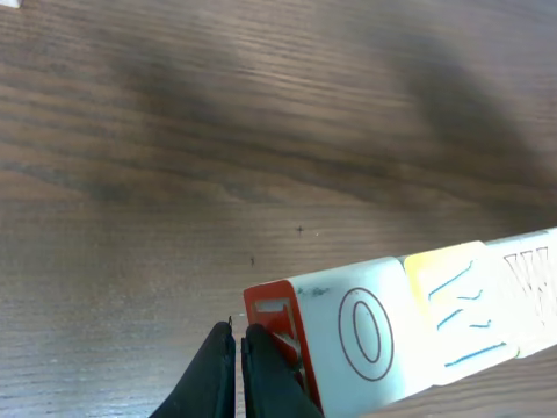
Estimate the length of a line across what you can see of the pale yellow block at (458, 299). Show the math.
Physical size ≈ 3.0 cm
Edges: (445, 249), (477, 371)
Apparent size = √((477 − 445)² + (371 − 249)²) = 126 px
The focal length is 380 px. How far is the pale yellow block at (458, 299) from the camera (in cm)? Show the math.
Depth = focal length × physical size ÷ apparent size = 380 × 3.0 ÷ 126 = 9.0 cm
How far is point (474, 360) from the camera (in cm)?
9.0
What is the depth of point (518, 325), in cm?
9.8
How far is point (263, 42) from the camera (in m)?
0.264
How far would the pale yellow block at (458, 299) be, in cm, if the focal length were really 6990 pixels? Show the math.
Depth = focal length × physical size ÷ apparent size = 6990 × 3.0 ÷ 126 = 166.4 cm
